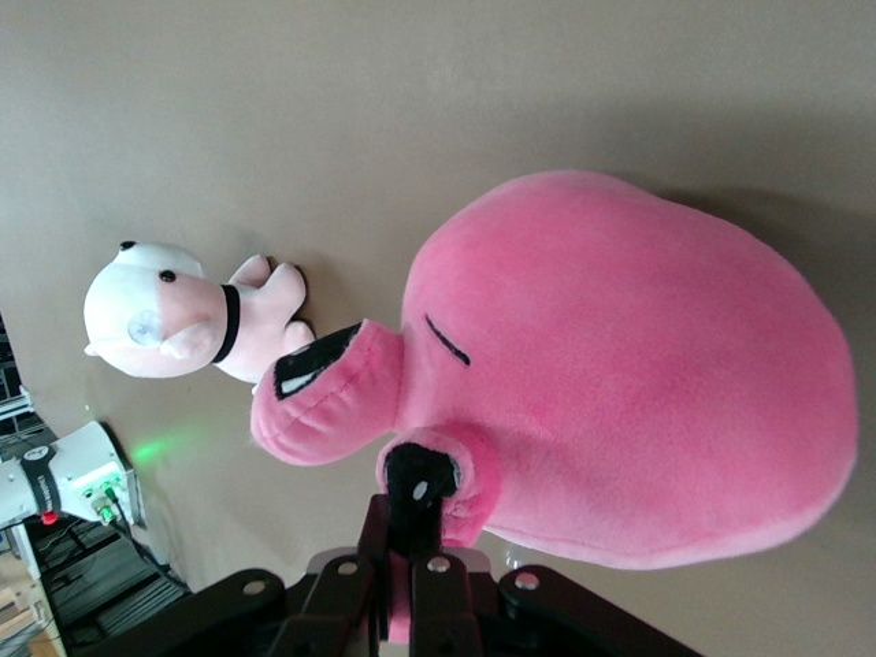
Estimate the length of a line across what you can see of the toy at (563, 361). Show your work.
Physical size ≈ 16.4 cm
Edges: (538, 549), (588, 175)
Size in the image = √((588 - 538)² + (549 - 175)²) = 377 px
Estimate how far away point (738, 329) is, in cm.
18.3
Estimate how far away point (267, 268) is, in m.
0.525
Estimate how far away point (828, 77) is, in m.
0.224
